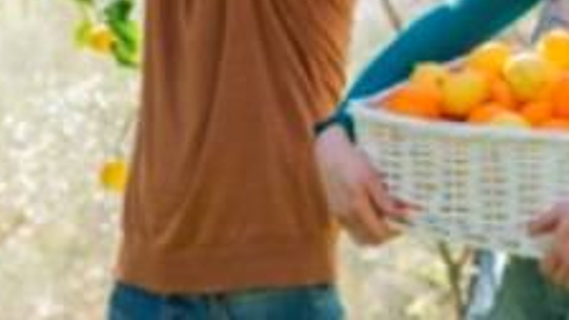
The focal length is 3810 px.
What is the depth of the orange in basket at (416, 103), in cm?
485.4
